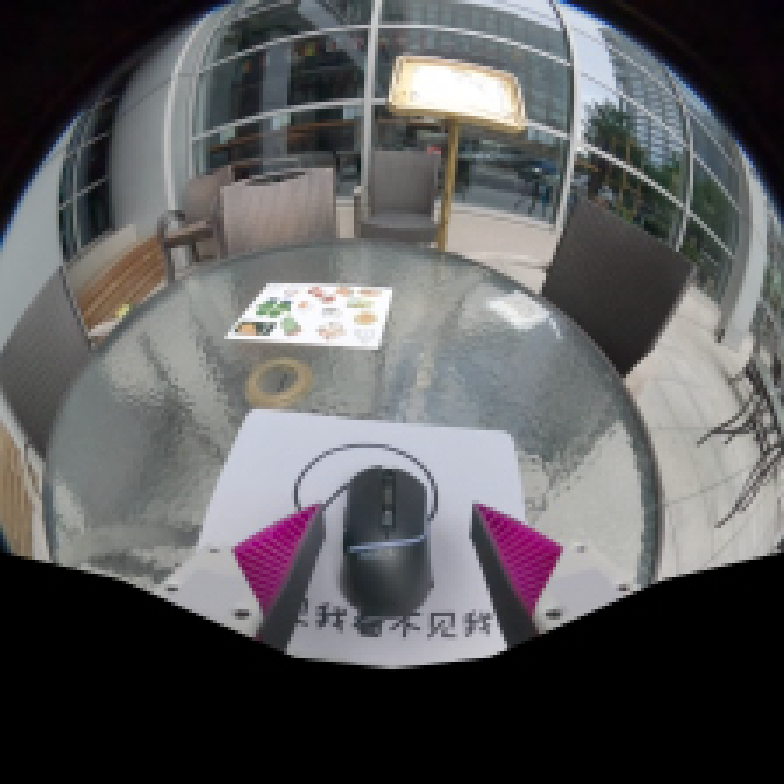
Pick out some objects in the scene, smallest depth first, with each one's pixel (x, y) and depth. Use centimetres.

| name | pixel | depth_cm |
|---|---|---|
| black computer mouse | [386, 544] | 17.3 |
| white mouse pad | [253, 491] | 23.2 |
| white sticker sheet | [351, 316] | 40.9 |
| gray wicker chair | [614, 278] | 76.2 |
| gray wicker chair | [295, 204] | 106.0 |
| gray wicker chair | [404, 183] | 197.0 |
| gray wicker chair | [190, 225] | 198.5 |

